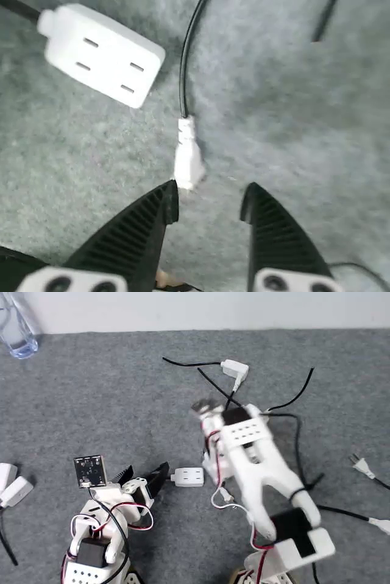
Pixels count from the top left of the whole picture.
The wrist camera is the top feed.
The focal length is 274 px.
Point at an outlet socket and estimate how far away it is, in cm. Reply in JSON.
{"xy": [101, 54], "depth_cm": 11.6}
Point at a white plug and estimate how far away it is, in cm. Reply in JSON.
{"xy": [188, 155], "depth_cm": 15.8}
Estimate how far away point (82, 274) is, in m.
0.07
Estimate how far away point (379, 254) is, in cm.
20.8
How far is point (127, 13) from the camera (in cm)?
12.7
